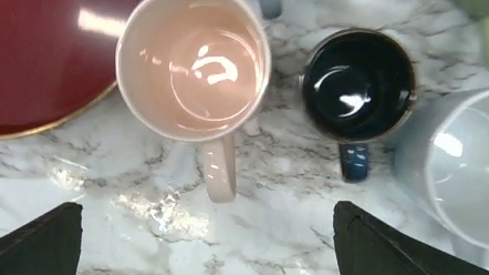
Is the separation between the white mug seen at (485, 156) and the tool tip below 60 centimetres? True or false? True.
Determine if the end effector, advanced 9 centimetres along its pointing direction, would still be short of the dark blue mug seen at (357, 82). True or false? True.
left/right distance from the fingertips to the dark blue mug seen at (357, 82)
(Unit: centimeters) 10.1 centimetres right.
